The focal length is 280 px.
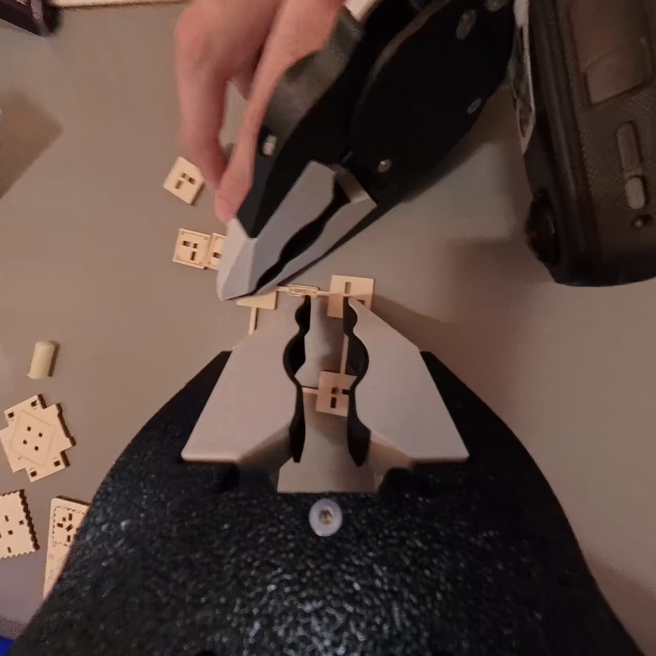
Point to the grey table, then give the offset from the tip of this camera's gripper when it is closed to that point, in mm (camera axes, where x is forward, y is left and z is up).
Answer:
[106,301], offset (41, 155, 4)

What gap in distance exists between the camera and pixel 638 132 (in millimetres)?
61

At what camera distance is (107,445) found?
0.644 ft

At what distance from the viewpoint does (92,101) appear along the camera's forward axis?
189mm

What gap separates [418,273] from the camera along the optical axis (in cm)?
16.1

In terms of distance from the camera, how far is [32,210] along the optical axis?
0.656 ft

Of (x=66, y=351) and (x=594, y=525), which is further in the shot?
(x=66, y=351)

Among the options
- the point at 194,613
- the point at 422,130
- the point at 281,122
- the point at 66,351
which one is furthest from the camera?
the point at 66,351

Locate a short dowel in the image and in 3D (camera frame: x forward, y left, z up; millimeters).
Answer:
(42, 358), at (194, 201, -22)

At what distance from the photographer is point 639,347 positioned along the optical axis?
144 mm

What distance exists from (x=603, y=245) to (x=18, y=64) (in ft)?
1.177

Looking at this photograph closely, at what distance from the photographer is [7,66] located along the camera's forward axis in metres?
0.198

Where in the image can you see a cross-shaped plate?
[35, 438]

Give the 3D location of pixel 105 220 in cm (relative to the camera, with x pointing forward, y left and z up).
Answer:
(19.1, 15.5, 7.5)

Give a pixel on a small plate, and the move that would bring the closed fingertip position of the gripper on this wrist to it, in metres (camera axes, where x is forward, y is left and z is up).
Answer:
(328,404), offset (0.017, 0.000, -0.062)

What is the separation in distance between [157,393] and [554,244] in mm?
224

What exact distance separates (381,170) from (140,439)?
0.124 metres

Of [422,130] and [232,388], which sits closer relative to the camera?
[232,388]

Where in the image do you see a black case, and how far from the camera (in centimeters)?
[585, 142], 6.5 centimeters

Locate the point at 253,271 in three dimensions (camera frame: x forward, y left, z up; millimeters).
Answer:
(137, 37, 28)

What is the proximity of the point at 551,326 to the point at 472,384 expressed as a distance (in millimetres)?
52

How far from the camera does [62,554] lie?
0.659 feet
